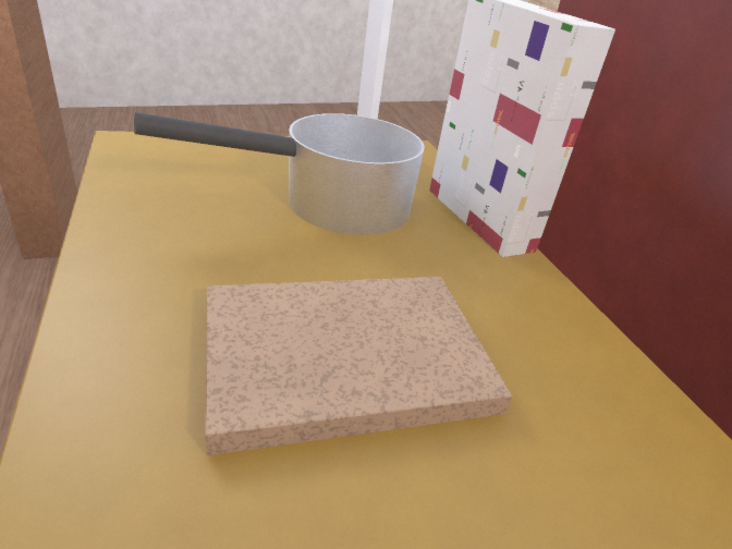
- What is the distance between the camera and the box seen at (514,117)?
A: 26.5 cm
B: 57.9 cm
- B
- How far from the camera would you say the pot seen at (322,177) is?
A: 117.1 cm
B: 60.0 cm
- B
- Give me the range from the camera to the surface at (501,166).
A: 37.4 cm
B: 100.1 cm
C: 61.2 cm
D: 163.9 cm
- C
